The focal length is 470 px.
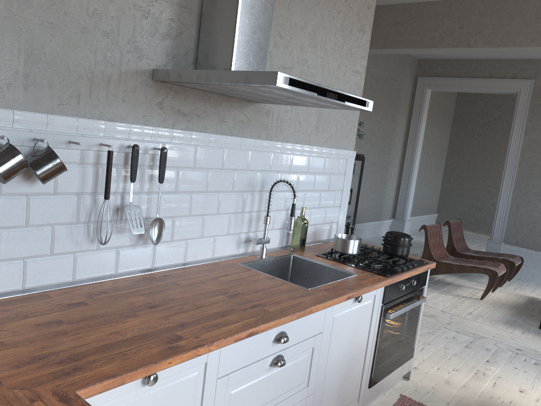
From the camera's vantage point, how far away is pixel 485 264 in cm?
570

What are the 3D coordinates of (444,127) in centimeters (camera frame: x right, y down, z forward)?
(337, -166, 1027)

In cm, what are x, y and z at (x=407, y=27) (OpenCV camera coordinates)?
(138, -208, 554)

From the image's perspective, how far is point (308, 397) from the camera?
216 centimetres

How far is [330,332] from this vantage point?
2224 mm

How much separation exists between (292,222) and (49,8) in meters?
1.47

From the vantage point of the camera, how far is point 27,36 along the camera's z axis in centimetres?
164

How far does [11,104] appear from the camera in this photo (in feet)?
5.37

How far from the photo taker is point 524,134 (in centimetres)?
756

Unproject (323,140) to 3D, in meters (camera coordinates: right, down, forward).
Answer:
(0.22, -0.43, 3.19)

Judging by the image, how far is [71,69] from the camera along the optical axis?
5.82 feet

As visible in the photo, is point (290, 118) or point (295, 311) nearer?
point (295, 311)

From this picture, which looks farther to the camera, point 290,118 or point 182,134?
point 290,118

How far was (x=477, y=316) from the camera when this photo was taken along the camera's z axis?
4.82 metres

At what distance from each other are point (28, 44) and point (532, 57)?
300 inches

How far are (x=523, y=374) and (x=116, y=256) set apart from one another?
10.4 feet

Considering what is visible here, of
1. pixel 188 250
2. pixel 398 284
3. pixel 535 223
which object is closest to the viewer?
pixel 188 250

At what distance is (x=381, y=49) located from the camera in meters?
5.79

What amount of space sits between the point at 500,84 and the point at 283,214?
6308 millimetres

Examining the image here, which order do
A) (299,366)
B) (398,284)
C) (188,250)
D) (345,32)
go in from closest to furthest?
1. (299,366)
2. (188,250)
3. (398,284)
4. (345,32)

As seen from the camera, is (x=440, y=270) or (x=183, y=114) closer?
(x=183, y=114)

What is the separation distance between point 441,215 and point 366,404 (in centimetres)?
857

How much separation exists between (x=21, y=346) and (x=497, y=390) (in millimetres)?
3069
